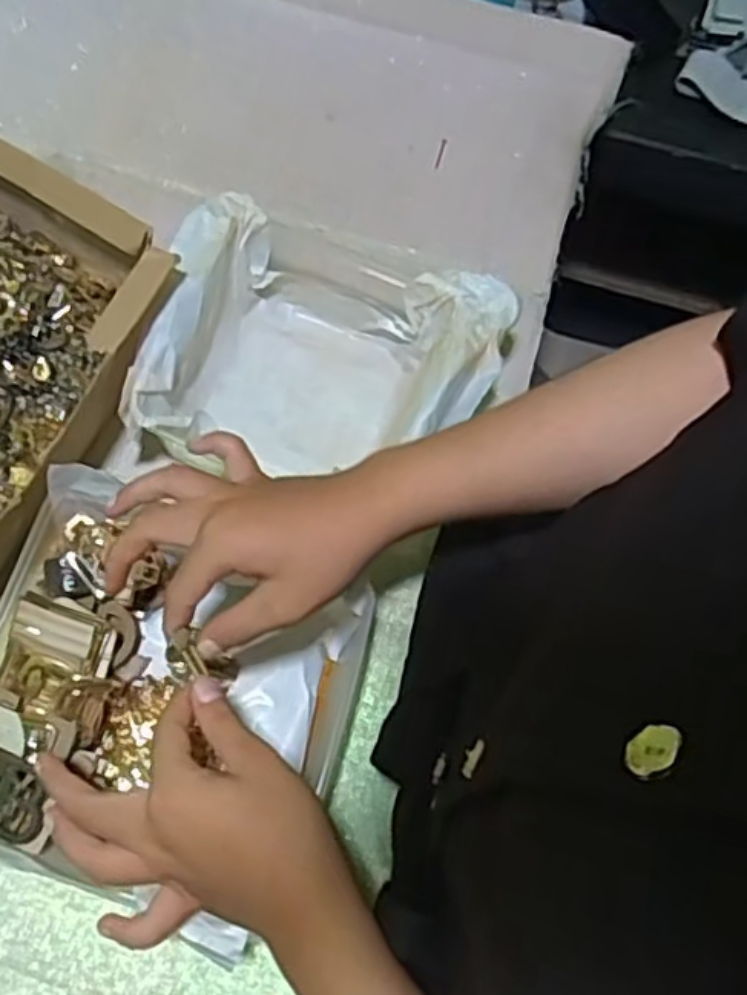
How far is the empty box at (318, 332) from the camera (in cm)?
56.1
